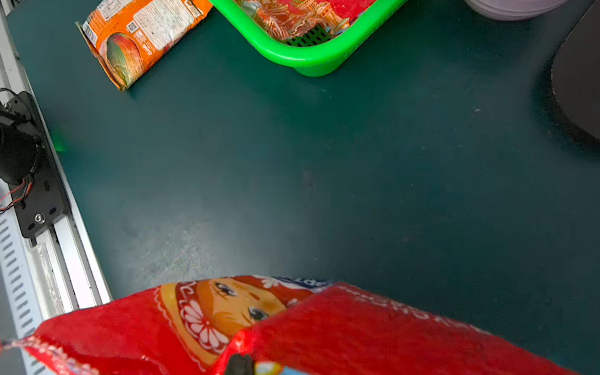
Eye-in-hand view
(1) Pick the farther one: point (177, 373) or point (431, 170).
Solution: Point (431, 170).
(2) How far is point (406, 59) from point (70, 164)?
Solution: 17.3 in.
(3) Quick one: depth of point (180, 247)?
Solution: 15.0 in.
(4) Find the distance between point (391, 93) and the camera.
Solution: 15.7 in.
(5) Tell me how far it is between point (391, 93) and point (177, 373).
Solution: 14.1 in.
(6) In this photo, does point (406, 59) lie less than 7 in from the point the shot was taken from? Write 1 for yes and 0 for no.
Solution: 0
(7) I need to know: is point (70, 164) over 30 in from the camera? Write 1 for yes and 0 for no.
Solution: 0
